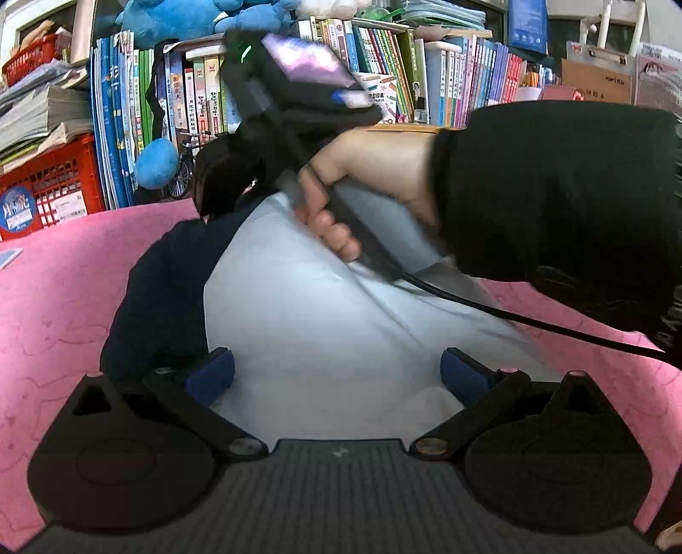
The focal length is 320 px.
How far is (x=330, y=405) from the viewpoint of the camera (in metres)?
0.118

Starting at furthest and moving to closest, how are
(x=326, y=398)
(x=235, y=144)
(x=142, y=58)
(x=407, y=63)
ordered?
(x=407, y=63) → (x=142, y=58) → (x=235, y=144) → (x=326, y=398)

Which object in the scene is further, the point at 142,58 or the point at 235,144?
the point at 142,58

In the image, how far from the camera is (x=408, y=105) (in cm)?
56.5

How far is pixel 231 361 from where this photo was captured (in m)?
0.122

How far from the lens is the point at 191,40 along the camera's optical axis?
0.345 metres

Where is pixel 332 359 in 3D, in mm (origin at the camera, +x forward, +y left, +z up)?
(133, 3, -35)

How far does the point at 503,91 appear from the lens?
0.575 m

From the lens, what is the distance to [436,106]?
0.551 metres

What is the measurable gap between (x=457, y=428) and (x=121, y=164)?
52.0 centimetres

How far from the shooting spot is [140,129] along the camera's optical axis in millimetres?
374

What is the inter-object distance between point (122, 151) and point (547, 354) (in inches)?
21.72

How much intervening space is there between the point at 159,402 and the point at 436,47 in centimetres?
67.5

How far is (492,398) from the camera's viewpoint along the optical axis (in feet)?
0.241

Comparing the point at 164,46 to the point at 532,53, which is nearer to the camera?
the point at 164,46

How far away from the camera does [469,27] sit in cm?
50.1

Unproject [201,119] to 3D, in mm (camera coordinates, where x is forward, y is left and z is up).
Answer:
(431, 221, 253)

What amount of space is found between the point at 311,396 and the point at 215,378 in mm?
38

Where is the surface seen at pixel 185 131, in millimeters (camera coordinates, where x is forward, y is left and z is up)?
(421, 244, 230)

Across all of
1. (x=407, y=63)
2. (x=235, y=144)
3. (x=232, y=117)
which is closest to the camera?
(x=235, y=144)

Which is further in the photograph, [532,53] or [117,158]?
[532,53]

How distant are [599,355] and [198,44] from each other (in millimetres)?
607

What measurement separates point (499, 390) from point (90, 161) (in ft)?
1.725
